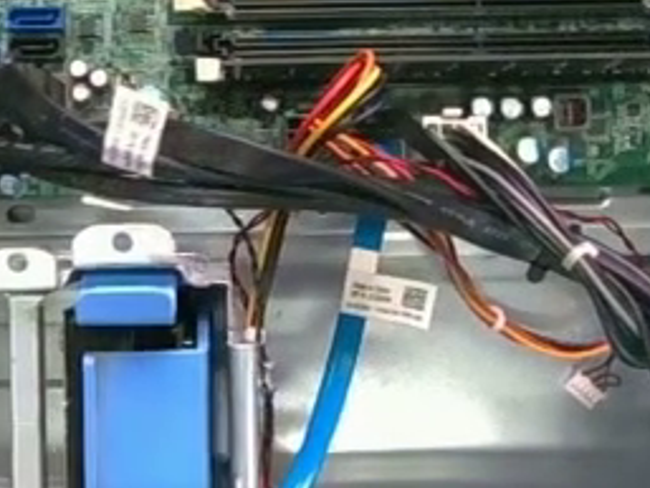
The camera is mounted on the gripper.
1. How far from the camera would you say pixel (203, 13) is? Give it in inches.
11.6
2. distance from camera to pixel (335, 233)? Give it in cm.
32.8
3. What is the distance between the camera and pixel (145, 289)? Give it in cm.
16.4
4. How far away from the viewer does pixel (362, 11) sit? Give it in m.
0.303
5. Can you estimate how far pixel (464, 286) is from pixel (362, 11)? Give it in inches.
3.4
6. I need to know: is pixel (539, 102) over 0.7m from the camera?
Nope
